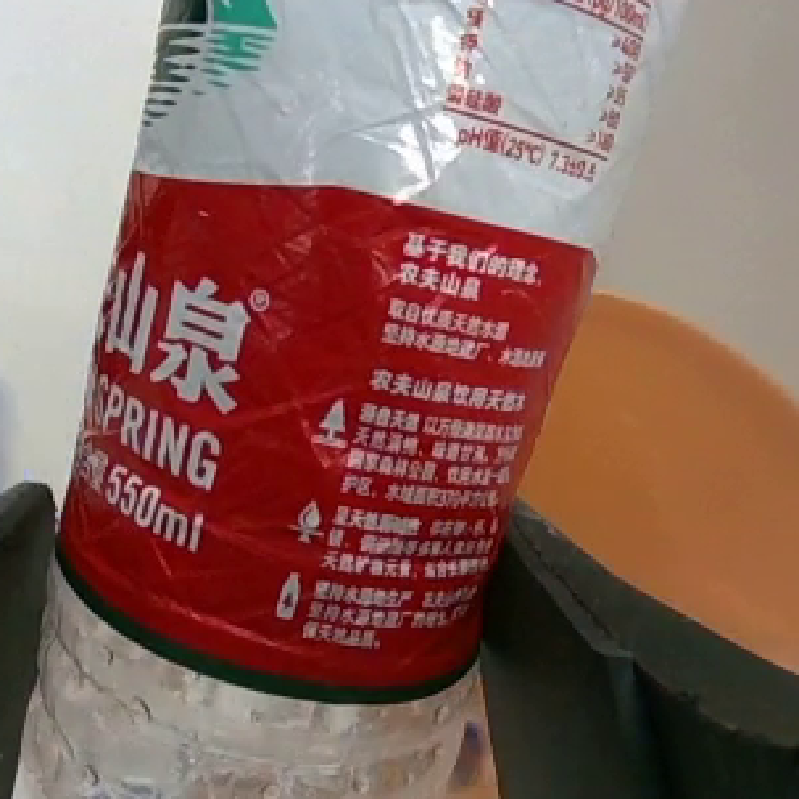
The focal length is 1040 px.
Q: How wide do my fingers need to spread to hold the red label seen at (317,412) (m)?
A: 0.050 m
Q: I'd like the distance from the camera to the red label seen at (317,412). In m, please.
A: 0.107 m
